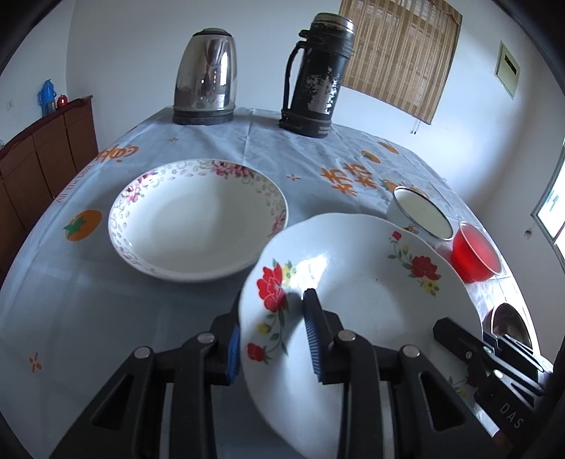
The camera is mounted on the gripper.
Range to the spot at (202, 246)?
Roughly 19.3 centimetres.

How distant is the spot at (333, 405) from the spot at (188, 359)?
Roughly 8.4 centimetres.

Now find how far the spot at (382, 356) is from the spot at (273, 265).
Roughly 7.5 centimetres.

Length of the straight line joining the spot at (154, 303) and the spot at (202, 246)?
Roughly 7.0 centimetres.

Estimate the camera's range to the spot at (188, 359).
Roughly 6.4 centimetres.

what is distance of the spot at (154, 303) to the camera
Roughly 14.5 centimetres.

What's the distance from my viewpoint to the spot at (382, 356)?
Roughly 6.8 centimetres.

